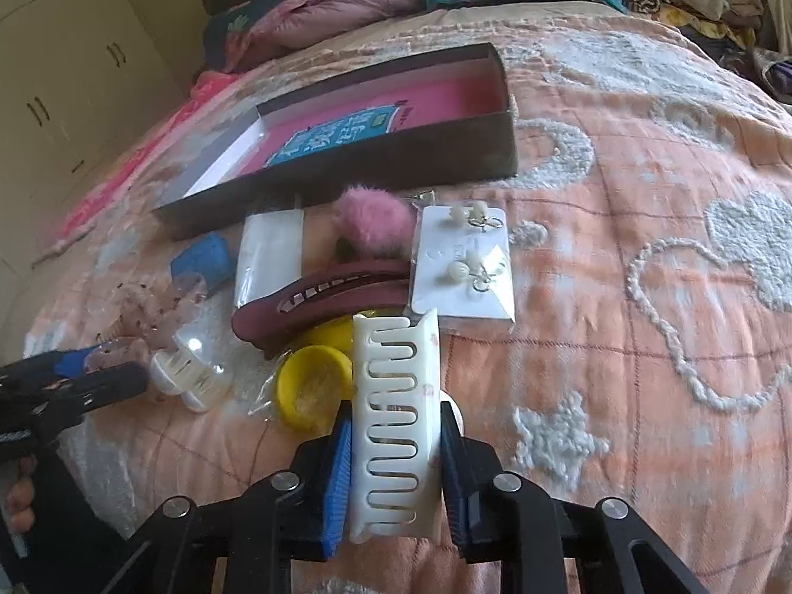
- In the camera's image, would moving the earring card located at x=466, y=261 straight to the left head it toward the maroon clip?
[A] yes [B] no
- [A] yes
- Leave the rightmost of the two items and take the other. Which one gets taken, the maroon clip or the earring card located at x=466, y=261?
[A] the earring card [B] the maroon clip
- [B] the maroon clip
